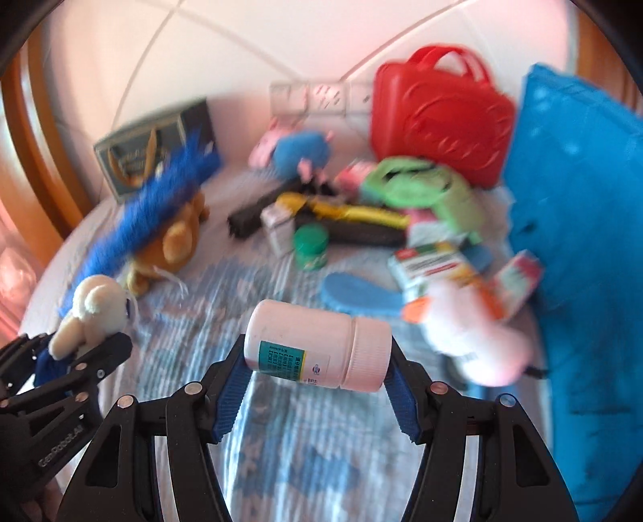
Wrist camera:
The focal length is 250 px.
Q: Looking at the picture, what's the actual width of the white pill bottle near x=324, y=348 in inches?
A: 1.2
Q: Before I do anything, I need to know how wide the green-lidded jar near x=311, y=238 is. (in inches)
A: 1.6
Q: how long is the green-lidded jar near x=311, y=238
(in inches)
A: 2.3
